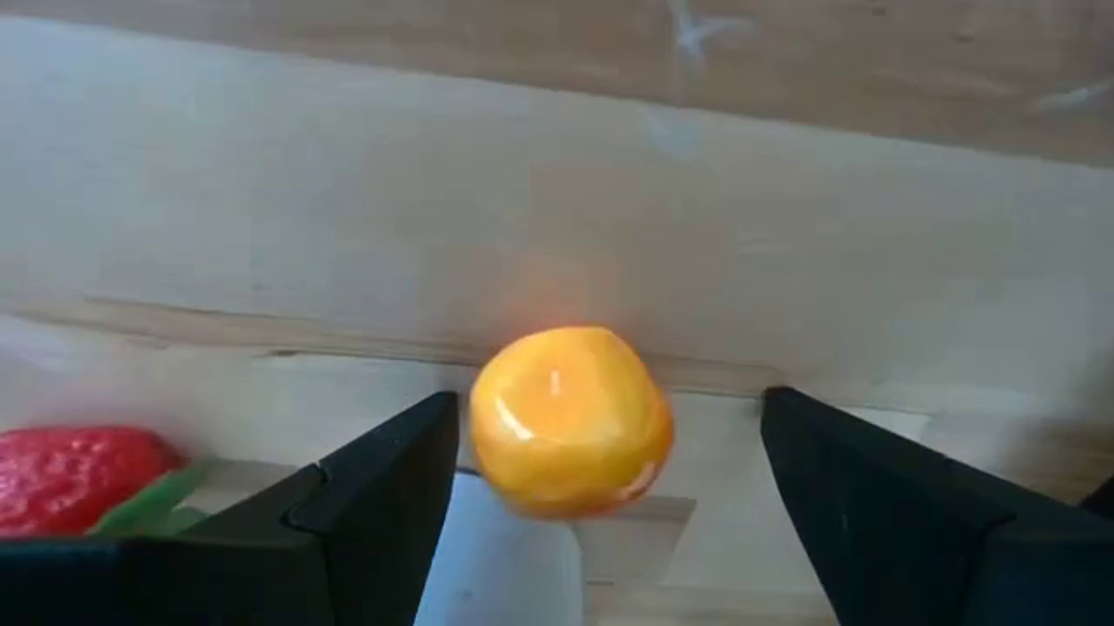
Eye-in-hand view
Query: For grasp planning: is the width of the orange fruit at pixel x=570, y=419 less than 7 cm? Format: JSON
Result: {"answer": true}
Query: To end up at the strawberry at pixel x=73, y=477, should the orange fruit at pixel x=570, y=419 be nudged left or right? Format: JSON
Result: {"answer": "left"}
